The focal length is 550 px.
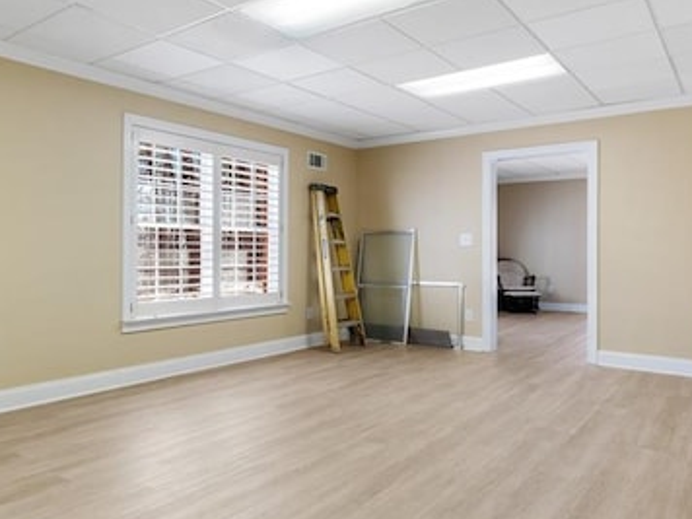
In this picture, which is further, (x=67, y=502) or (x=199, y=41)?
(x=199, y=41)

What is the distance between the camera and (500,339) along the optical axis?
24.3 ft

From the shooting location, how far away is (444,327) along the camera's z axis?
263 inches

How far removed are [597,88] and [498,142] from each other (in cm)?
138

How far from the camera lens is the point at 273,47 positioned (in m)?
3.78

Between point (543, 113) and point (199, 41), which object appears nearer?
point (199, 41)

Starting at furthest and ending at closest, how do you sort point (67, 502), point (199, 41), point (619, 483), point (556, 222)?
1. point (556, 222)
2. point (199, 41)
3. point (619, 483)
4. point (67, 502)

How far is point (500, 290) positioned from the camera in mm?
10419

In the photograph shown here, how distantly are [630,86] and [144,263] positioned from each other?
4.38 m

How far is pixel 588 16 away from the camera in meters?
3.46

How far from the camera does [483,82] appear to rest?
4784 millimetres

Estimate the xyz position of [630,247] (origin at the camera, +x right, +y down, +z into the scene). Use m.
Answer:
(2.67, -0.12, 5.67)

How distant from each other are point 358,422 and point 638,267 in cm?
346

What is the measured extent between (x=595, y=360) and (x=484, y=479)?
3.44m

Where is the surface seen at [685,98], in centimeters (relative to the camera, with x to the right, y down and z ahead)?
(299, -145, 536)

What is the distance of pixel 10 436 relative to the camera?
3.09 meters

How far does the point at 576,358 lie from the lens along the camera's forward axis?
6.09 metres

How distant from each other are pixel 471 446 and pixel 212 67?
318 cm

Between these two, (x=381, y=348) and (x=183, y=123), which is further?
(x=381, y=348)

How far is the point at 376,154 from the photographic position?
7.10 m

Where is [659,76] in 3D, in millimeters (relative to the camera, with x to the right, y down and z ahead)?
(2461, -1463, 4736)

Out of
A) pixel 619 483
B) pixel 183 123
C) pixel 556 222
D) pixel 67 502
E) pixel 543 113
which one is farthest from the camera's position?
pixel 556 222

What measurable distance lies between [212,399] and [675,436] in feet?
9.79
